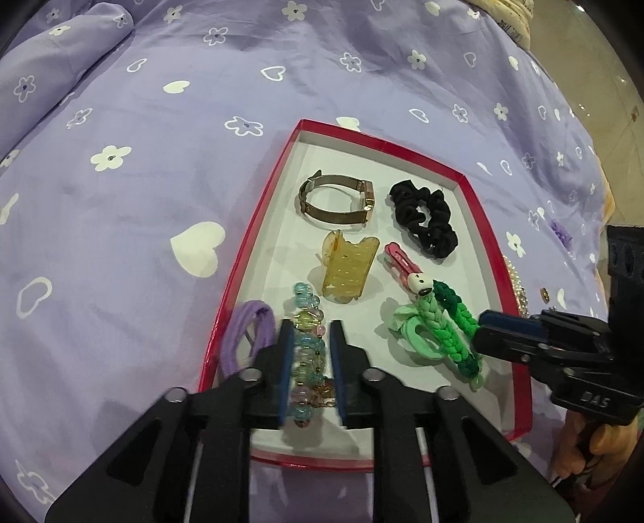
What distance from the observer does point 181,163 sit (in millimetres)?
177

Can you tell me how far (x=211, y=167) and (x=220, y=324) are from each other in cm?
13.9

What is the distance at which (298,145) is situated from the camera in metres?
0.237

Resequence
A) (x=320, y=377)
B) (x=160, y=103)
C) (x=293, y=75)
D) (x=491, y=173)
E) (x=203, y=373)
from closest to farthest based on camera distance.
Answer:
(x=203, y=373), (x=320, y=377), (x=160, y=103), (x=293, y=75), (x=491, y=173)

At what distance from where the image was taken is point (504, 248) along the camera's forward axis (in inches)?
9.47

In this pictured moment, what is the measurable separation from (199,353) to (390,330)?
0.115 m

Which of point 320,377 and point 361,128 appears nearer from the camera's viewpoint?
point 320,377

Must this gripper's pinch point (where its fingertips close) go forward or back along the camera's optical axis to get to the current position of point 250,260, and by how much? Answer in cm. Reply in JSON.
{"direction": "forward", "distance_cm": 2.0}

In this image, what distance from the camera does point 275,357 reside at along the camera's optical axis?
0.295ft

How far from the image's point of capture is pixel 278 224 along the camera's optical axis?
0.579 feet

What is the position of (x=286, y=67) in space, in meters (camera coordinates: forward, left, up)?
(0.284, 0.036, 0.293)

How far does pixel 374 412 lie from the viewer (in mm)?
64

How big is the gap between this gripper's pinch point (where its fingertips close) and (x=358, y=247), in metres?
0.054

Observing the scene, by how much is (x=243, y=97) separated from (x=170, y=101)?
92 mm

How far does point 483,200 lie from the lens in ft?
0.912

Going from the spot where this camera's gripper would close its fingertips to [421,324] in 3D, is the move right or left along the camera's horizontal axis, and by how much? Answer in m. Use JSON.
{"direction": "right", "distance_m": 0.067}

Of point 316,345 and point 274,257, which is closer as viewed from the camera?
point 316,345

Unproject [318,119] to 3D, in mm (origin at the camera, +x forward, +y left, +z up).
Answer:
(272, -10, 181)

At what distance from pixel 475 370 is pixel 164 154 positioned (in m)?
0.297

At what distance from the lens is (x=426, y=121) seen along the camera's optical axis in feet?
1.055

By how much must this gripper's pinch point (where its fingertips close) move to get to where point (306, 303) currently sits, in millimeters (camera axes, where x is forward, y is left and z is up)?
(5, 2, 13)

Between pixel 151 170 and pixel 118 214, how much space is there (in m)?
0.050

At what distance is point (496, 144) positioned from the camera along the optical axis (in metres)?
0.381

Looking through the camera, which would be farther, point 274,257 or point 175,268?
point 274,257

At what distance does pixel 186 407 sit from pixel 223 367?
0.037 m

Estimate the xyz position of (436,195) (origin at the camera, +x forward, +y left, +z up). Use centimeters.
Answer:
(21.4, -12.2, 6.7)

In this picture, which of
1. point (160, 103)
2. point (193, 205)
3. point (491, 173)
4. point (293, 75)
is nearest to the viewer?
point (193, 205)
